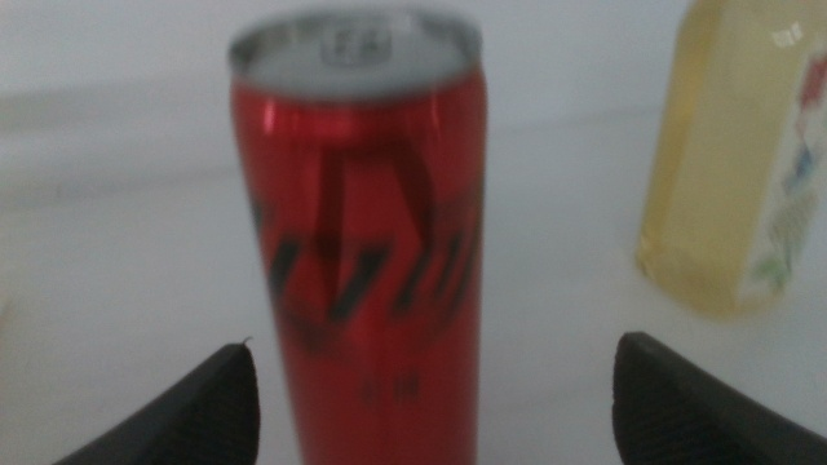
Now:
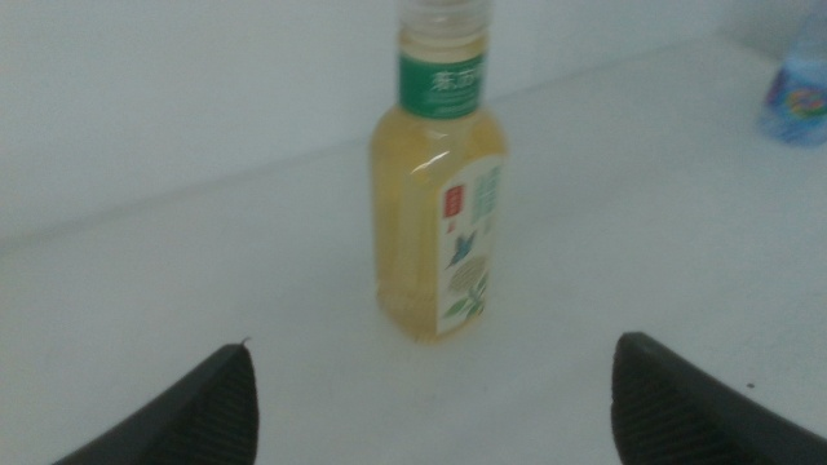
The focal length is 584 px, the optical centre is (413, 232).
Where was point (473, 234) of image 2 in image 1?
[824, 148]
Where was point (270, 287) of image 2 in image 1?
[494, 242]
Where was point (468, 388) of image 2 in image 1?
[783, 376]
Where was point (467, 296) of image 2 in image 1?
[781, 253]
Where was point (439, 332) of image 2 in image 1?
[735, 302]
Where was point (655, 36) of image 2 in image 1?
out of view
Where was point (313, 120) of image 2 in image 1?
[537, 91]
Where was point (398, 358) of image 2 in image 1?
[673, 330]
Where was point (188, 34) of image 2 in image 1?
out of view
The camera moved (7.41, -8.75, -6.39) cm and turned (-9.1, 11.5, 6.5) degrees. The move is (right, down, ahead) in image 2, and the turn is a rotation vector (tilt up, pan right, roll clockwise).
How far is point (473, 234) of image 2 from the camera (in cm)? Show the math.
In image 1: (824, 148)
Lens distortion: small
With the camera's turn undone = (824, 148) rotated by (9.1, -11.5, -6.5) degrees = (665, 28)
Disparity in y = 28 - 234 = -206 px
Pixels from centre = 28 - 232 = -204 px
Depth = (focal length · move down - pixels from centre · move ahead) / disparity = (584 · (-8.75) - (-204) · (-6.39)) / (-206) = (-5110 - 1303.56) / (-206) = -6413.56 / (-206) = 31.1 cm
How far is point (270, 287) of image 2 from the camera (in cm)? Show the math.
In image 1: (494, 242)
Lens distortion: small
With the camera's turn undone = (494, 242) rotated by (9.1, -11.5, -6.5) degrees = (372, 146)
Disparity in y = 146 - 287 = -141 px
Pixels from centre = 146 - 232 = -86 px
Depth = (focal length · move down - pixels from centre · move ahead) / disparity = (584 · (-8.75) - (-86) · (-6.39)) / (-141) = (-5110 - 549.54) / (-141) = -5659.54 / (-141) = 40.1 cm
